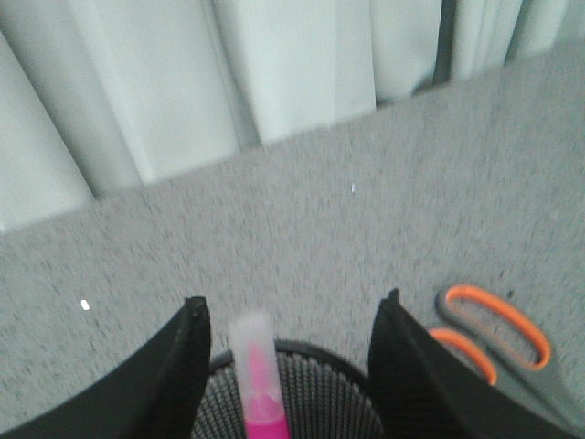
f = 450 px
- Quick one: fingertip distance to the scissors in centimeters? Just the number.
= 19.0
